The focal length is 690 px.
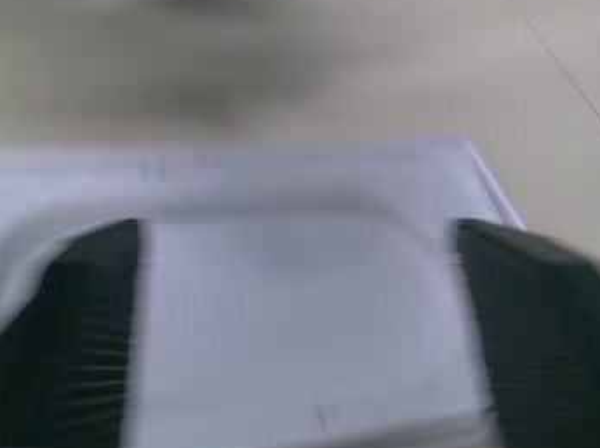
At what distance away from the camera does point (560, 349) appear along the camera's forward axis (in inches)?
2.97

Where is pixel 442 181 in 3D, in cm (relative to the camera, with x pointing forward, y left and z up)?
(23.8, -4.8, 1.5)

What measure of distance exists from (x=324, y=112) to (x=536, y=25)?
134 mm

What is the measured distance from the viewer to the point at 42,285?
0.255ft

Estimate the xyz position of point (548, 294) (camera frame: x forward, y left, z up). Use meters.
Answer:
(0.078, -0.027, -0.008)

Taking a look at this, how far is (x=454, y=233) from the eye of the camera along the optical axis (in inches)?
4.21

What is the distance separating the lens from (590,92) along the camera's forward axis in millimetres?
298

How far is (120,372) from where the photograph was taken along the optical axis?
84 mm

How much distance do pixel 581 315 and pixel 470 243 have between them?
2.9 cm

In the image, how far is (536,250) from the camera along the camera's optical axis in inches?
3.41

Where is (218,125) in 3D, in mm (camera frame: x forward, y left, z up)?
(230, 28, 33)

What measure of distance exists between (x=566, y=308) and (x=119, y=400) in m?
0.05

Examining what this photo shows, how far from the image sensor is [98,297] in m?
0.08

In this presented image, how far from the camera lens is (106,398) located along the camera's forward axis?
3.06 inches

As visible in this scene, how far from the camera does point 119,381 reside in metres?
0.08
